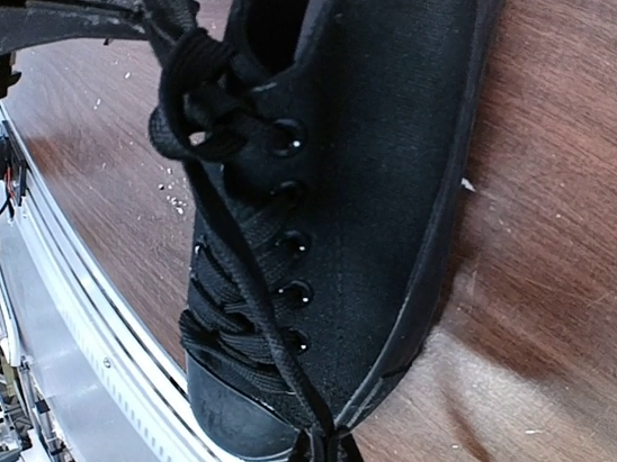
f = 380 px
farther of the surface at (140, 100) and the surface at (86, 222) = the surface at (86, 222)
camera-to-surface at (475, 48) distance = 8 centimetres
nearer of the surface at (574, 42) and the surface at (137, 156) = the surface at (574, 42)
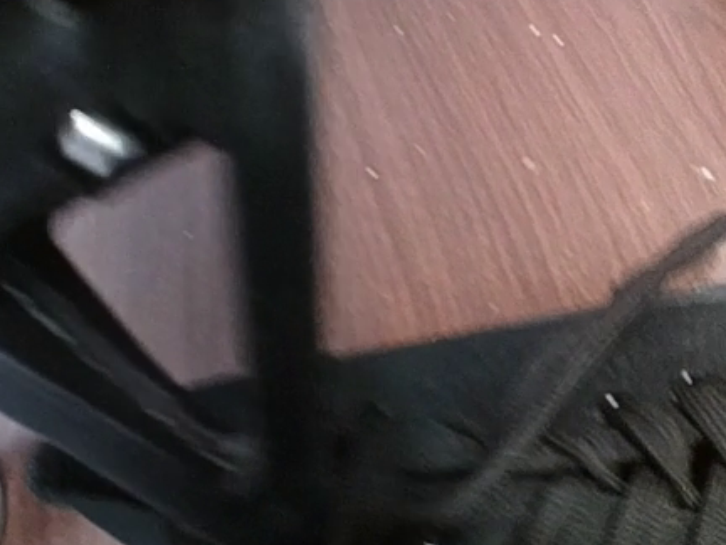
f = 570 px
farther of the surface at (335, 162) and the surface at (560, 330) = the surface at (335, 162)
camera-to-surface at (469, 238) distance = 18 centimetres
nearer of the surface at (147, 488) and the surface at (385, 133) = the surface at (147, 488)
